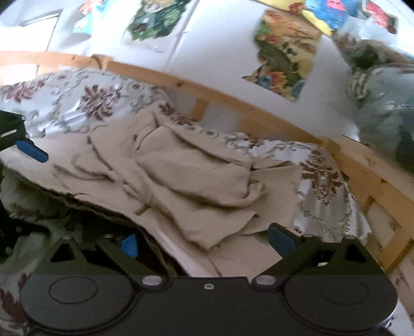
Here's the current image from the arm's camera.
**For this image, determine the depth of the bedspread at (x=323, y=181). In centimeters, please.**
It's roughly 46.1cm from the lens.

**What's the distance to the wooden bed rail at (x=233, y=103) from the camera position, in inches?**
Estimated at 26.3in.

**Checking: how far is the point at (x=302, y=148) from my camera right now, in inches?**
Looks like 21.8in.

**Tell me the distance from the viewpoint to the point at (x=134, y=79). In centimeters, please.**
It's roughly 64.3cm from the lens.

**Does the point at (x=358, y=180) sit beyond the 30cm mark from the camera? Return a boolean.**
true

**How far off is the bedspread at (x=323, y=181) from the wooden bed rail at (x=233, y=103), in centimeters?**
That's roughly 41.7cm.

